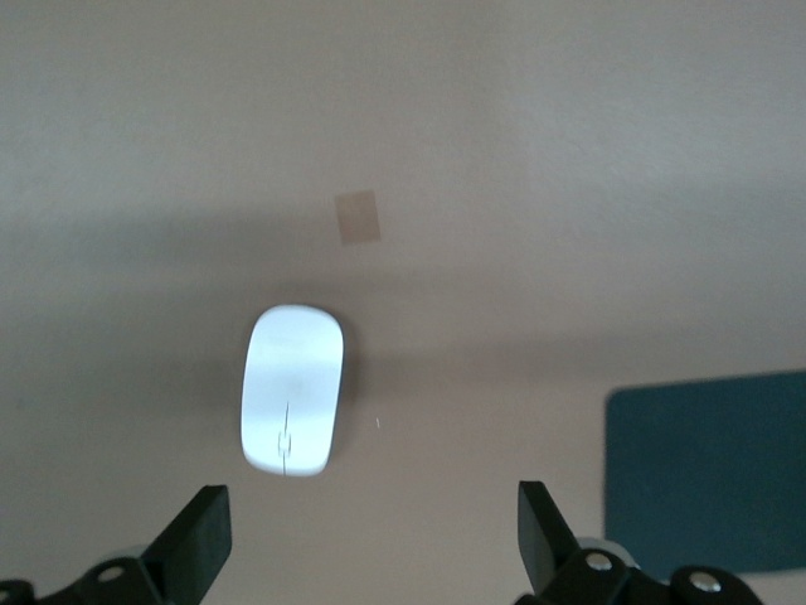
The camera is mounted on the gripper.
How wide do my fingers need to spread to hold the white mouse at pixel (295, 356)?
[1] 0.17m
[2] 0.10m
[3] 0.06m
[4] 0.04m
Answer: 3
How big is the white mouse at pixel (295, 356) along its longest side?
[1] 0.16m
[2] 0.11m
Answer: 2
